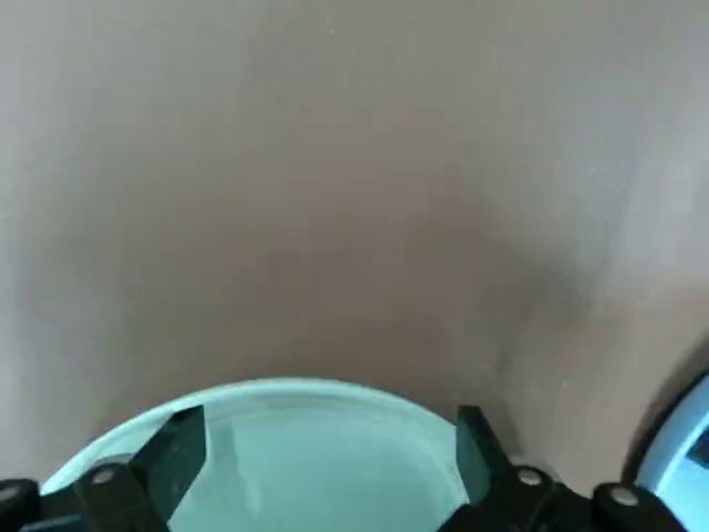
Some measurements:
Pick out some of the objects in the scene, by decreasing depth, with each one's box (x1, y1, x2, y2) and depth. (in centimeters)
1. light blue object: [636, 377, 709, 532], 17.7 cm
2. light blue object: [42, 379, 467, 532], 15.9 cm

